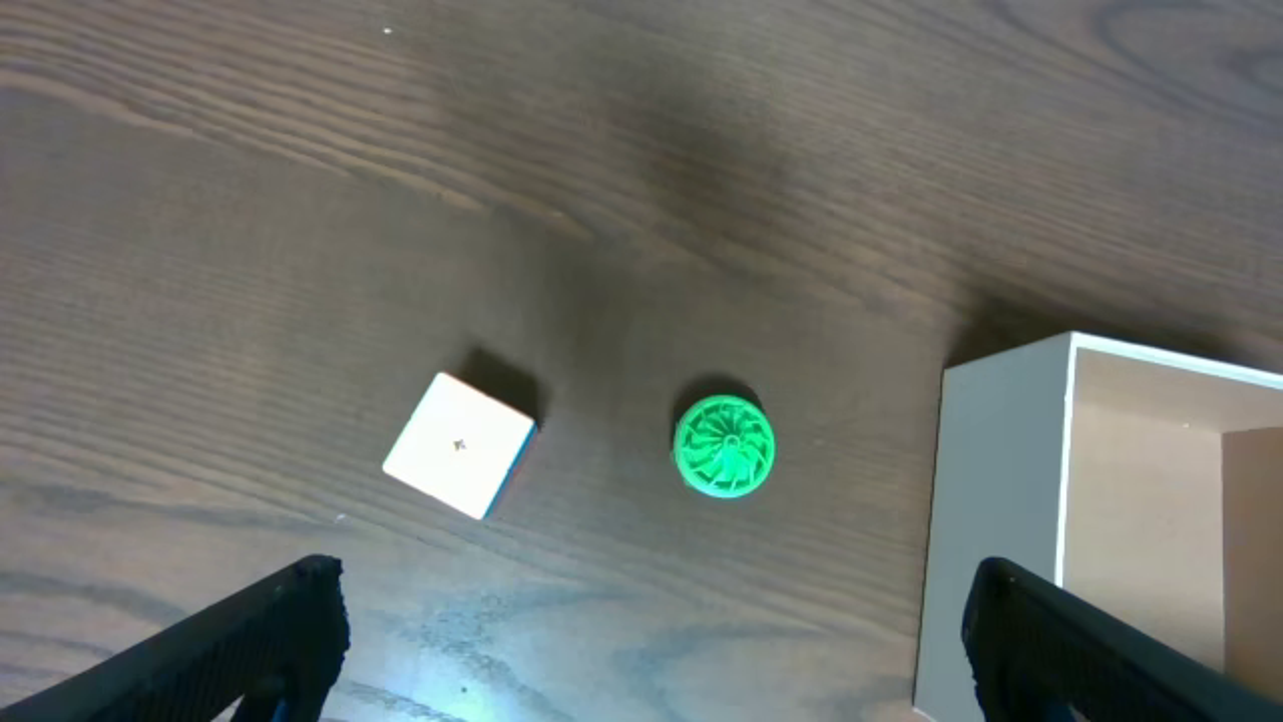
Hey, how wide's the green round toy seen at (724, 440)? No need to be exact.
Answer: That'd be about 51 mm.
